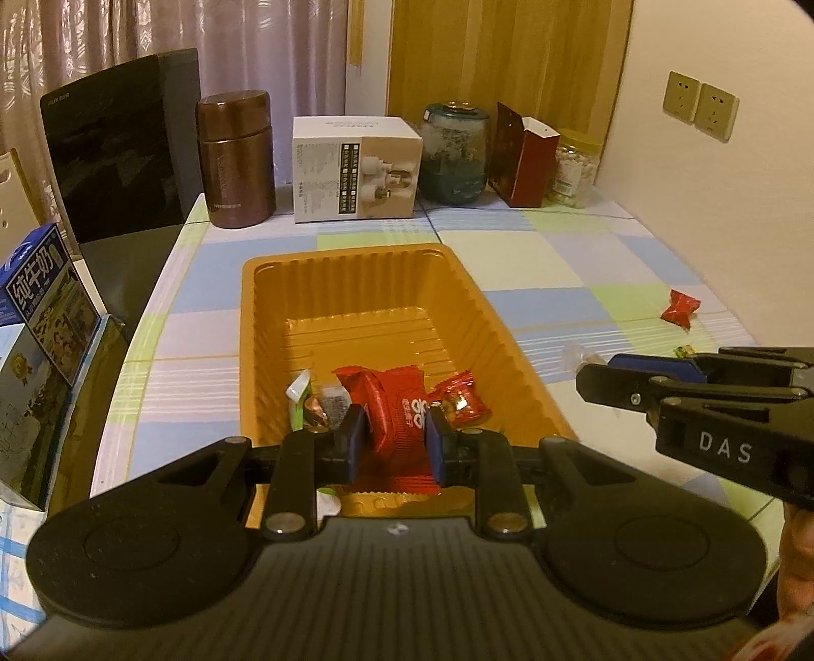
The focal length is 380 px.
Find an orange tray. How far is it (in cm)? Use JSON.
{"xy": [385, 306], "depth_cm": 40.5}
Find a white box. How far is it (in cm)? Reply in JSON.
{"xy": [354, 166], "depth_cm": 49.4}
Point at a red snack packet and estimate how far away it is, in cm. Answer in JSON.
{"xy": [682, 306], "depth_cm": 41.1}
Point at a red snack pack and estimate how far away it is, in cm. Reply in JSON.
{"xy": [456, 393], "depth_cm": 31.2}
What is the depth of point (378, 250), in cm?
38.0
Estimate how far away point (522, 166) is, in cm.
57.0
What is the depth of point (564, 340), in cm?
39.0
